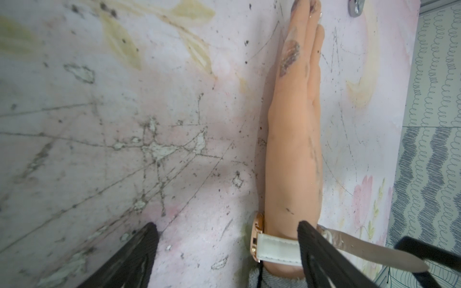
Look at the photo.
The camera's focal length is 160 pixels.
1. How far is the metal buckle at [258, 222] laterally from where the fingertips are?
1.0 inches to the right
2. What depth would a depth sensor at the camera report for the metal buckle at [258, 222]?
About 5.4 inches
